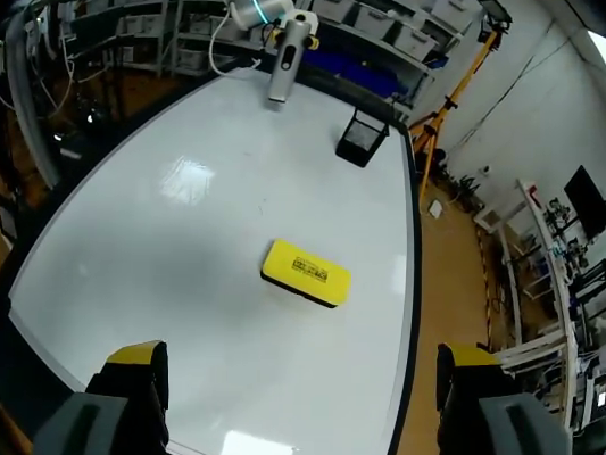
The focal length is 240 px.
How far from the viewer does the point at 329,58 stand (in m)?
1.517

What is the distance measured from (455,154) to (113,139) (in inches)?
113.77

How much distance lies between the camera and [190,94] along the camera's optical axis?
19.05 inches

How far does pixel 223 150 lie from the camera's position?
1.311 ft

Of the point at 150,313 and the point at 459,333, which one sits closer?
the point at 150,313

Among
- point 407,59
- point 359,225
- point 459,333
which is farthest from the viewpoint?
point 407,59

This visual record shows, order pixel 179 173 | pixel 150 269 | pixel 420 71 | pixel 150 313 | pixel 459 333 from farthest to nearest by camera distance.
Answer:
pixel 420 71
pixel 459 333
pixel 179 173
pixel 150 269
pixel 150 313

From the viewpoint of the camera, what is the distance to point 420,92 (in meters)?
1.664

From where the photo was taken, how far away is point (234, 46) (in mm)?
1769

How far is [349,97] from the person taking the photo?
72.5 cm

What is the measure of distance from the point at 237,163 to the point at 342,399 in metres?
0.389

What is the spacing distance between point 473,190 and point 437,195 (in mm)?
870

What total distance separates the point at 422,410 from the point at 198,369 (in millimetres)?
1367

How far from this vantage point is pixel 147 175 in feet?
1.056

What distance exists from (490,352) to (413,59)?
2.351 meters

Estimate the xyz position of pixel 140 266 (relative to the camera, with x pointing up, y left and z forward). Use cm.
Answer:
(-4.6, 20.3, 24.6)

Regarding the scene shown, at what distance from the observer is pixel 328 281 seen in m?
0.288

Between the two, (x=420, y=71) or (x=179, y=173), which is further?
(x=420, y=71)

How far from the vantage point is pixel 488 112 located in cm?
171.9

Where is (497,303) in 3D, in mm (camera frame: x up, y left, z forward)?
(-655, -1787, 1577)

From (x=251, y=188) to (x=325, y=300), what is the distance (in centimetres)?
20.6

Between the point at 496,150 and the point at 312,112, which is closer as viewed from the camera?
the point at 312,112

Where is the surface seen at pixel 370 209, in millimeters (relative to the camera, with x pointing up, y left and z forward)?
(33, -122, 426)
